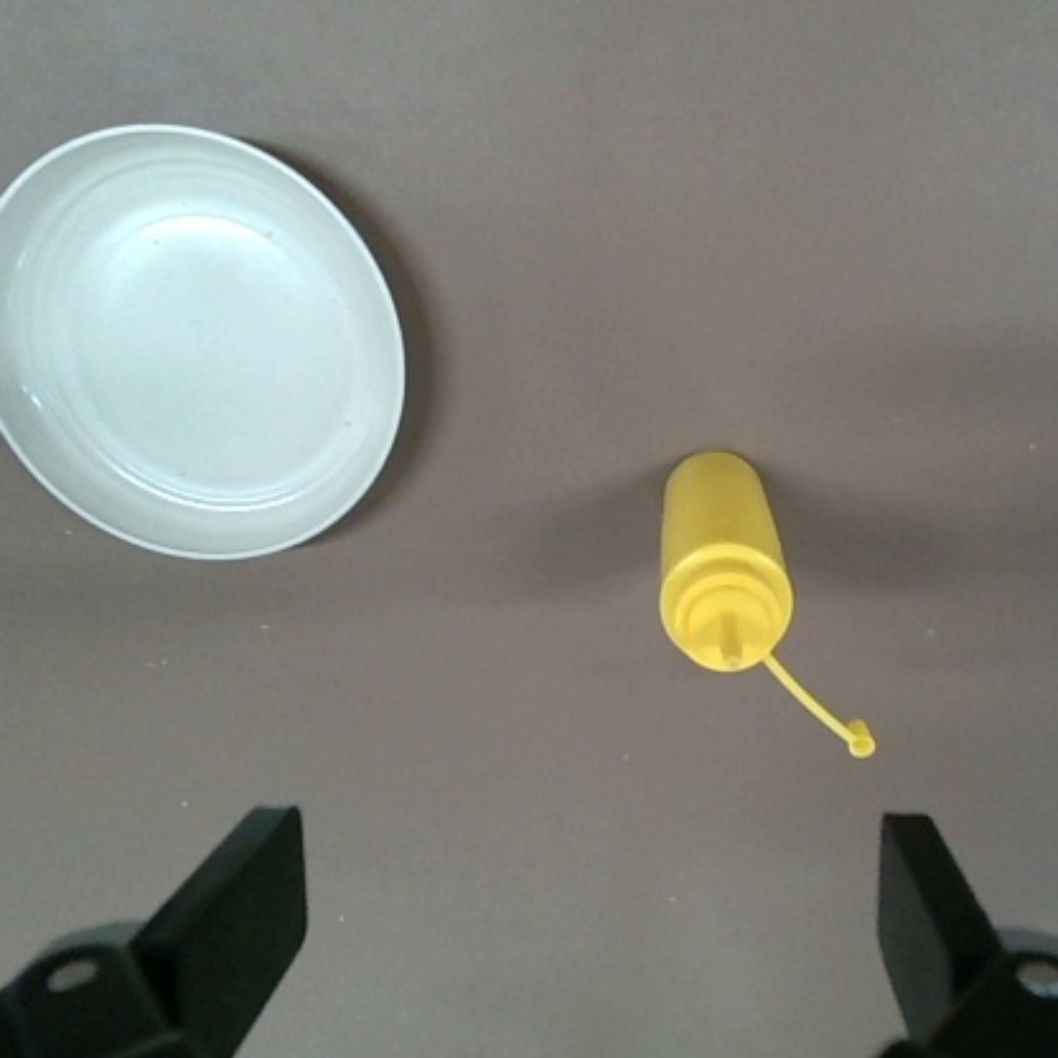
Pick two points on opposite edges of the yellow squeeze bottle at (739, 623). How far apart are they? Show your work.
Physical size ≈ 4.3 cm
Opposite edges: (682, 648), (792, 600)
Size in pixels = sqrt((792 - 682)^2 + (648 - 600)^2) = 120 px
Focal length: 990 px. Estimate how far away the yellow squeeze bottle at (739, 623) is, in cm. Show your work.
Depth = focal length * physical size / size in pixels = 990 * 4.3 / 120 = 35.5 cm
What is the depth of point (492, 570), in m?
0.498
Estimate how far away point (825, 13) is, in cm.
41.8
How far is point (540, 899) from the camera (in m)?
0.558
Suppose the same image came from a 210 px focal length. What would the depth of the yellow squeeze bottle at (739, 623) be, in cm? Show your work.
Depth = focal length * physical size / size in pixels = 210 * 4.3 / 120 = 7.5 cm
